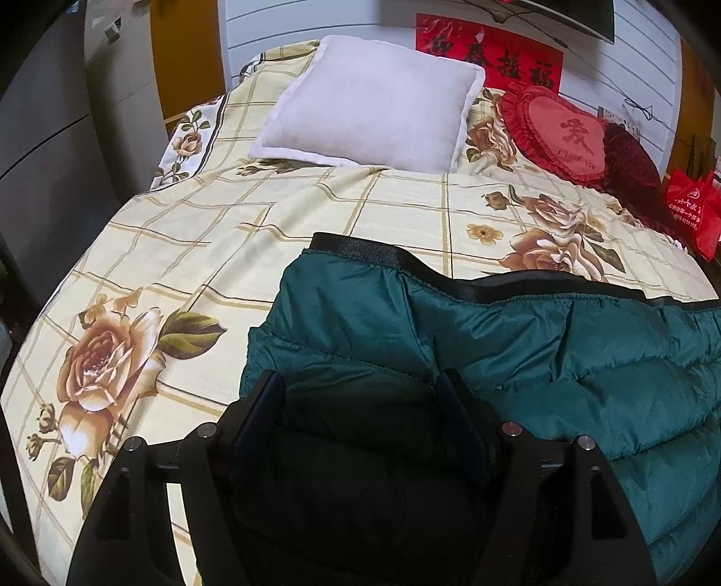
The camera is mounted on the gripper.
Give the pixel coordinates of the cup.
I don't see any cup in this image.
Estimate how far from the lens the spot at (265, 238) is. No need to be exact.
roughly 27 cm
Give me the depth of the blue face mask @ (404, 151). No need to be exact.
I can't spot any blue face mask.
Estimate the real-world distance between the bed @ (189, 253) and the spot at (157, 122). No need to be exact.
roughly 107 cm
